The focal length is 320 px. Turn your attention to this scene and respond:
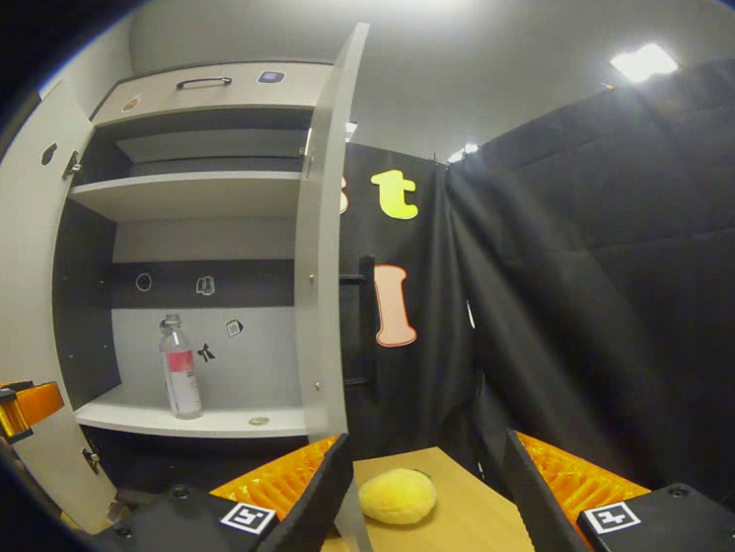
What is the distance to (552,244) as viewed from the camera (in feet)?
2.91

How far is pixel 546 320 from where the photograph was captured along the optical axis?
899 millimetres

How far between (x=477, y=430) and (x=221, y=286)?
1.14 m

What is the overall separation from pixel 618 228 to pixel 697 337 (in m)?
0.41

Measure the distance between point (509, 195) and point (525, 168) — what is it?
0.14 meters

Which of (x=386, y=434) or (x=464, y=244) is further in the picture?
(x=464, y=244)

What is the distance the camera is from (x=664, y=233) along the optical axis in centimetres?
53.5

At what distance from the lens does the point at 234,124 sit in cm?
51.5

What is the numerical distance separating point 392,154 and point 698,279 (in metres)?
1.34

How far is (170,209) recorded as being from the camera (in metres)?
0.58

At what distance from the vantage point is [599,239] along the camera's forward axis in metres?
0.73

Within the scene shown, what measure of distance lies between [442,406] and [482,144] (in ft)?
4.23

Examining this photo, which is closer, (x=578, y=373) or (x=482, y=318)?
(x=578, y=373)

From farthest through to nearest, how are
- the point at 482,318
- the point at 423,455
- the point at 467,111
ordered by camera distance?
the point at 467,111 > the point at 482,318 > the point at 423,455

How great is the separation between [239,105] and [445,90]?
2.26 meters

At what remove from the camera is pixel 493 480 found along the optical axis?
969 millimetres

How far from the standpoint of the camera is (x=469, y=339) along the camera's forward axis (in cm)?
121.8

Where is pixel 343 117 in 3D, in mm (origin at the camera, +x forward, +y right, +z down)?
(247, -28, -159)

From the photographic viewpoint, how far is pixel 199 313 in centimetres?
67.1

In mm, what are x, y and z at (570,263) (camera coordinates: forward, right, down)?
(820, 613, -58)

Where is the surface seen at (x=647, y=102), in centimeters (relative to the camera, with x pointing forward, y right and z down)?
(52.3, 78.3, -65.1)

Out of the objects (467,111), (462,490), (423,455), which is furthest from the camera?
(467,111)

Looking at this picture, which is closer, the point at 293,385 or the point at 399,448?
the point at 293,385
